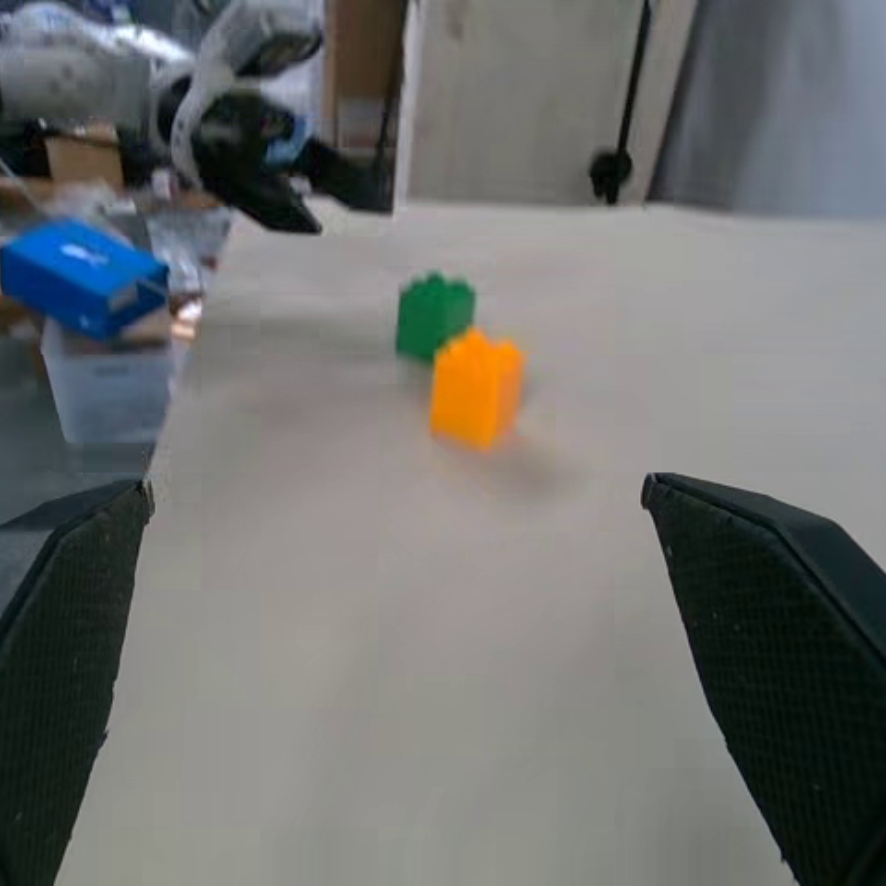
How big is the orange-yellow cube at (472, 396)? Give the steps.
Physical size ≈ 4.7 cm
Edges: (458, 440), (491, 342)
Size in the image = √((491 - 458)² + (440 - 342)²) = 103 px
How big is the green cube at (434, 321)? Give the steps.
Physical size ≈ 4.6 cm
Edges: (428, 361), (442, 277)
Size in the image = √((442 - 428)² + (361 - 277)²) = 85 px
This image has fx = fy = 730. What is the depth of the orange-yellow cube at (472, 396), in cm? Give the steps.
Depth = focal length · physical size / size in the image = 730 · 4.7 / 103 = 33.3 cm
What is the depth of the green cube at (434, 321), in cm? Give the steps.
Depth = focal length · physical size / size in the image = 730 · 4.6 / 85 = 39.5 cm
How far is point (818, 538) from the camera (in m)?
0.074
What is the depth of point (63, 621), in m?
0.072
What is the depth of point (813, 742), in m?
0.067
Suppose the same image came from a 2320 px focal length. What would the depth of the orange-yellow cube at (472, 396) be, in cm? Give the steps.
Depth = focal length · physical size / size in the image = 2320 · 4.7 / 103 = 105.9 cm
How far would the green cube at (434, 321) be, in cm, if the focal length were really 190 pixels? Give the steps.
Depth = focal length · physical size / size in the image = 190 · 4.6 / 85 = 10.3 cm
